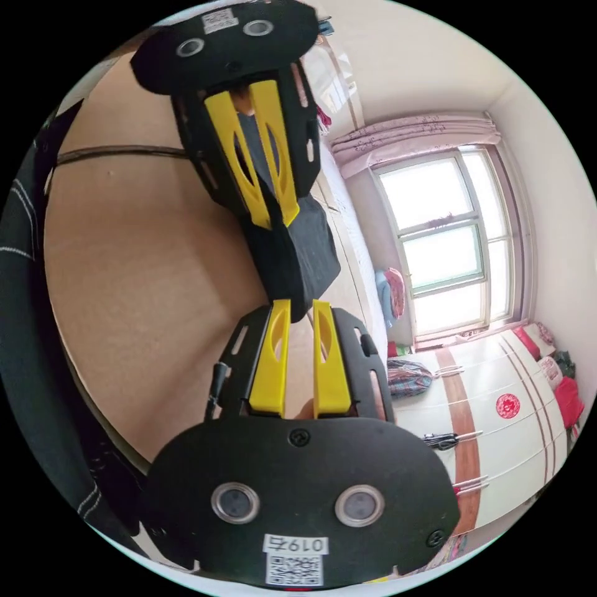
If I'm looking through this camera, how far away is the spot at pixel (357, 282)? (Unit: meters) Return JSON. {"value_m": 0.978}
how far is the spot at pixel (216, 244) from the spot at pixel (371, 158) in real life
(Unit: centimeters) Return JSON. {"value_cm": 296.0}
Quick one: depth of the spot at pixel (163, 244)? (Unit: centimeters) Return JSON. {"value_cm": 13.2}
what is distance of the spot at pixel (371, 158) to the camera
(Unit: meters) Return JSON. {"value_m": 1.961}
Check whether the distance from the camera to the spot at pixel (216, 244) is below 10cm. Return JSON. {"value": false}
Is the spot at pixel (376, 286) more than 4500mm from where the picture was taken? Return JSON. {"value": false}
